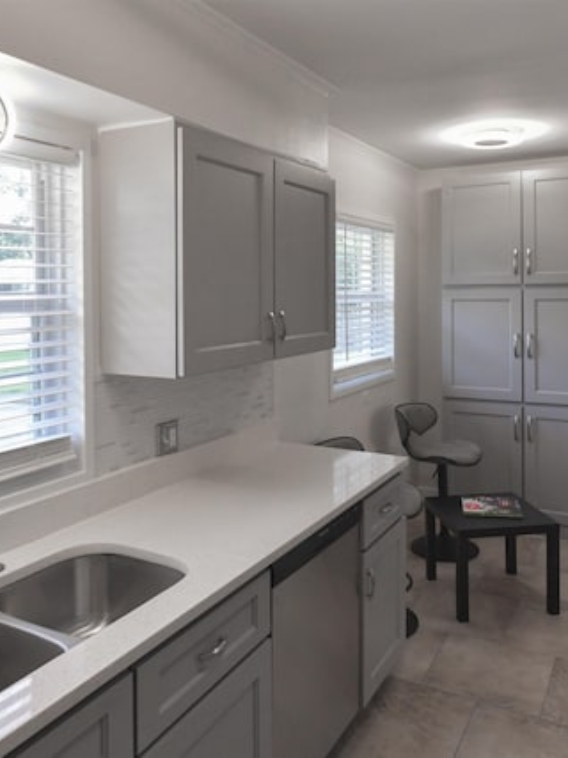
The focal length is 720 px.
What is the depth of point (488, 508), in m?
3.564
